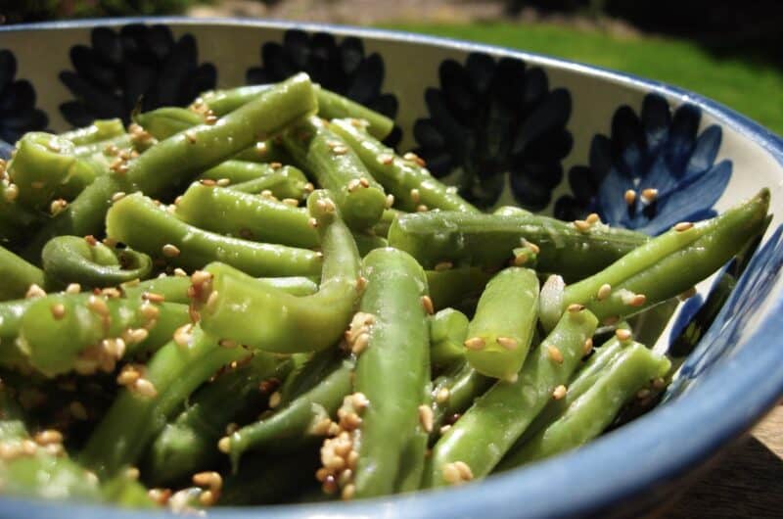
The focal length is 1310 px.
<question>narrower than 2 cm, the green bean at pixel x=181, y=159?
Options: No | Yes</question>
<answer>Yes</answer>
